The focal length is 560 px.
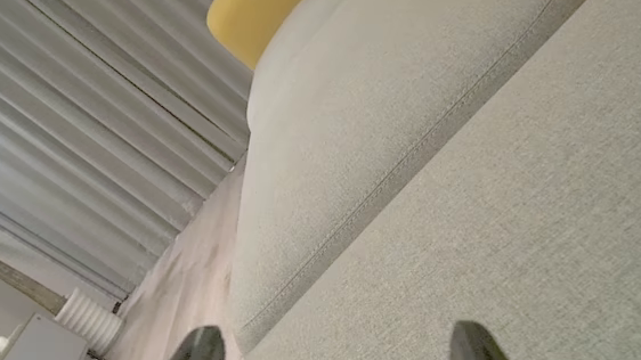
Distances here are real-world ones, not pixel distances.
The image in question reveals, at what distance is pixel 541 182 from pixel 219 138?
3.637 m

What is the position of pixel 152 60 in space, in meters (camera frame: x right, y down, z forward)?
(-1.028, -0.708, 3.666)

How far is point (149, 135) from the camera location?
148.88 inches

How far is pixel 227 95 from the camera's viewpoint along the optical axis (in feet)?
12.322

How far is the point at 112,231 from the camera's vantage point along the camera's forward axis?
394.4cm

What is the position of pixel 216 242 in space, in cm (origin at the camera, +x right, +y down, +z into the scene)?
(-52.3, 31.1, 282.2)

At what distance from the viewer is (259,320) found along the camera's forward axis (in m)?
0.643

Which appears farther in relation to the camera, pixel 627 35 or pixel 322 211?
pixel 322 211

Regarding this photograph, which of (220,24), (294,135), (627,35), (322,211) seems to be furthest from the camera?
(220,24)

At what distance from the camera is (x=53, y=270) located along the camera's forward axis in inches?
153.98

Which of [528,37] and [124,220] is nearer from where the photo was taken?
[528,37]

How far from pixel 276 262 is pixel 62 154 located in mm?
3527

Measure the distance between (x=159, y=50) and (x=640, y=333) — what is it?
3.735 m

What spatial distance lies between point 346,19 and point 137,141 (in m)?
2.839

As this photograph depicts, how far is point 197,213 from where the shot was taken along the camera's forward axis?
3.846 meters

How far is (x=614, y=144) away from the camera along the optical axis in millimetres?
254

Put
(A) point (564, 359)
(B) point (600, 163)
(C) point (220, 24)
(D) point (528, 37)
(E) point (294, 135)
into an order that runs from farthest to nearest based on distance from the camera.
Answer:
1. (C) point (220, 24)
2. (E) point (294, 135)
3. (D) point (528, 37)
4. (B) point (600, 163)
5. (A) point (564, 359)

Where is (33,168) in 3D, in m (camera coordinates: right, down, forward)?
(-1.880, -0.071, 3.791)

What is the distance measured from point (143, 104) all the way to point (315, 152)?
3.219 metres

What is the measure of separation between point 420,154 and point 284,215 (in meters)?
0.199

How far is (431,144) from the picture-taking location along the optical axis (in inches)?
23.03

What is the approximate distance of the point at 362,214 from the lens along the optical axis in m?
0.605

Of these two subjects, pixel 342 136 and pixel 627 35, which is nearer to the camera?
pixel 627 35
